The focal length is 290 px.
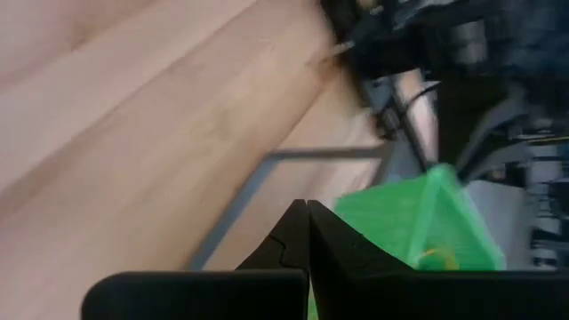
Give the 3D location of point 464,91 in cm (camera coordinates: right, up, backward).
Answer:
(14.3, 5.6, -22.6)

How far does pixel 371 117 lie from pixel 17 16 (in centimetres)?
40.9

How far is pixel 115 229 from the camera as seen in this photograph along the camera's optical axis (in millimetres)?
223

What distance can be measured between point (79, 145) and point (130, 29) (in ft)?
0.331

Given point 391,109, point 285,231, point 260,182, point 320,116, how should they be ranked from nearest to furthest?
point 285,231 → point 260,182 → point 320,116 → point 391,109

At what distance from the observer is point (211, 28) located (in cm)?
27.7

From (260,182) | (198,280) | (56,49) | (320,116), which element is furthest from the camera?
(320,116)

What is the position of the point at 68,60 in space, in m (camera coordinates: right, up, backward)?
(-0.155, 0.073, -0.206)

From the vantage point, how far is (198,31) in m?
0.269

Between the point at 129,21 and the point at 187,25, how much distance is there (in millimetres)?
49

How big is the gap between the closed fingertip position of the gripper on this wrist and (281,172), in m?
0.223

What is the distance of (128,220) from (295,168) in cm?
18.6

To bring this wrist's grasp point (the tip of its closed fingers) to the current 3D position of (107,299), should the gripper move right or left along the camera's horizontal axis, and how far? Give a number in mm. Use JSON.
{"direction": "left", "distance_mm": 32}

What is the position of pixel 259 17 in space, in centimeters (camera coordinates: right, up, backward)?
(-2.7, 15.8, -31.5)

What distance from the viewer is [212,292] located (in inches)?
1.36

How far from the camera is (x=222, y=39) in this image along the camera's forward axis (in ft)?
0.938

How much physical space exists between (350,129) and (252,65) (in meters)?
0.178

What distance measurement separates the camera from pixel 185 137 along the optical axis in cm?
26.0

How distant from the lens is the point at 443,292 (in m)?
0.036

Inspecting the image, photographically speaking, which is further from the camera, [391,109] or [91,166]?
[391,109]

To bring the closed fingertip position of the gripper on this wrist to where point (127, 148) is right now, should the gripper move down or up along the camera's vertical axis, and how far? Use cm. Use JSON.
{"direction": "up", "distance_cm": 2.8}

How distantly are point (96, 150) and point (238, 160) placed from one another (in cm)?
12.5

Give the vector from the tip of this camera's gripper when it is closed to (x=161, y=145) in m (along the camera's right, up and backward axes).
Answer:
(-0.115, 0.032, -0.137)

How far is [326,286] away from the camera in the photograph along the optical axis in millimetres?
77

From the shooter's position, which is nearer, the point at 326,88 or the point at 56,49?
the point at 56,49

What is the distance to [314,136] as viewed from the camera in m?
0.368

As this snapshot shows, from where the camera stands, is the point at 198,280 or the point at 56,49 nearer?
the point at 198,280
